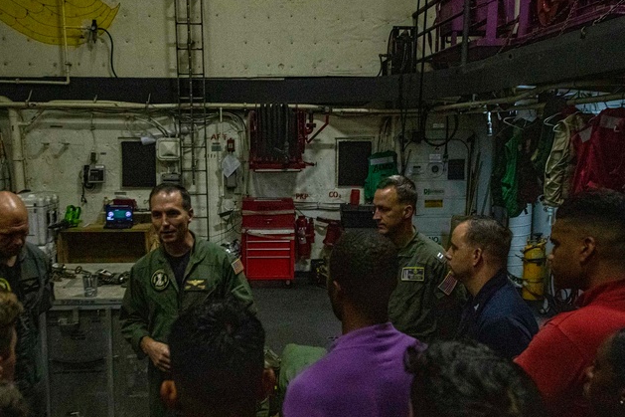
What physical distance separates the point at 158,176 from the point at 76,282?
5.14 metres

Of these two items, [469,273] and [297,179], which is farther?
[297,179]

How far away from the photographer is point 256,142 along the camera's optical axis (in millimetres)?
9411

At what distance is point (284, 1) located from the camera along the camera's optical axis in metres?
9.92

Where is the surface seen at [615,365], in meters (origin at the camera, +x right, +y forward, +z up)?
(0.80, 1.52, -0.41)

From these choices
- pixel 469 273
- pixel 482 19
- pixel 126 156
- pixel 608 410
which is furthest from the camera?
pixel 126 156

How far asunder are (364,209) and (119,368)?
5.66 m

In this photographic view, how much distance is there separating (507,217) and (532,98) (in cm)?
215

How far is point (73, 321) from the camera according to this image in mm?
4042

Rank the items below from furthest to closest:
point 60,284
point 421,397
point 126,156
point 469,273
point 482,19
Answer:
point 126,156 → point 482,19 → point 60,284 → point 469,273 → point 421,397

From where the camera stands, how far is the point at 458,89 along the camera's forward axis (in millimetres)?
6953

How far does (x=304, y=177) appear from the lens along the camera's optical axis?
9887 millimetres

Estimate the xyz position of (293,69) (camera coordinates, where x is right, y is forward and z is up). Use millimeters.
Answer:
(-330, 10040, 2367)

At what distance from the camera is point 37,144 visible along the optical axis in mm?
9321

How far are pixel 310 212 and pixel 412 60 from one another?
9.72 feet

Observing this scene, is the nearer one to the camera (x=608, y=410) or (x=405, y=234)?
(x=608, y=410)

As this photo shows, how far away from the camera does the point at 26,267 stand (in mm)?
3315

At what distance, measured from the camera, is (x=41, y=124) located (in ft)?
30.6

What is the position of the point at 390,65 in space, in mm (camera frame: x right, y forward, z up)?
(1292, 9905, 2389)

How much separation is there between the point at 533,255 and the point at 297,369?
6041mm

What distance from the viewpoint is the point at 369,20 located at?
10073 mm

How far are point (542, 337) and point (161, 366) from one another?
1883 mm

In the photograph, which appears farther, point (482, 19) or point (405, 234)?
point (482, 19)
